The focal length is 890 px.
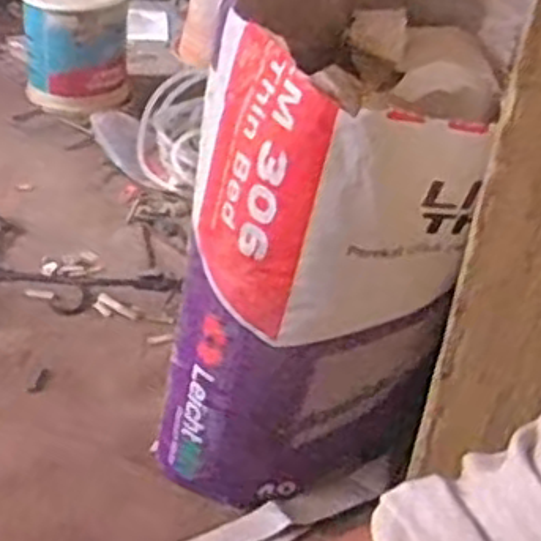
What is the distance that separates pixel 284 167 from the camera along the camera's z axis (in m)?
0.610

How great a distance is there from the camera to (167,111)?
1487mm

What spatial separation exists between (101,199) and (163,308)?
30.0cm

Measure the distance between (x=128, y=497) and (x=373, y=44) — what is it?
0.473m

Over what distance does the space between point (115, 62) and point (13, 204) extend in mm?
398

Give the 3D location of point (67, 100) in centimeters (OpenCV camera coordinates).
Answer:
(-35.7, -29.9, 153.8)

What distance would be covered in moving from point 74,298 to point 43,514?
337 mm

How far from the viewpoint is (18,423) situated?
905 mm

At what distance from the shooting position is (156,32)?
1973 mm

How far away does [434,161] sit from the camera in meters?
0.591

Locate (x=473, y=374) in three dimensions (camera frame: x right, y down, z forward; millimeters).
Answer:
(97, 50, 445)

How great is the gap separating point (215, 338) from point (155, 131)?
0.826 meters

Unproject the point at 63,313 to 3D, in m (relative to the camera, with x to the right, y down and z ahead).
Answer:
(-0.252, 0.052, 1.069)

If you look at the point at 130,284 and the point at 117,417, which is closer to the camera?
the point at 117,417

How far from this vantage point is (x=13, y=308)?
1.065 m

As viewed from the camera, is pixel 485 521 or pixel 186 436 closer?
pixel 485 521

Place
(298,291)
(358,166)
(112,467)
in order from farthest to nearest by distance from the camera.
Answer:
(112,467)
(298,291)
(358,166)

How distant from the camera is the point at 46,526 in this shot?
0.800 meters

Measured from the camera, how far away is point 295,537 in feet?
2.620

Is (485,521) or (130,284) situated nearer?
(485,521)

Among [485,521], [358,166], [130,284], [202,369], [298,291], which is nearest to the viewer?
[485,521]

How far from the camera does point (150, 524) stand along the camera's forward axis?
0.816m

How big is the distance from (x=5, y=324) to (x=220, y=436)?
0.372 meters
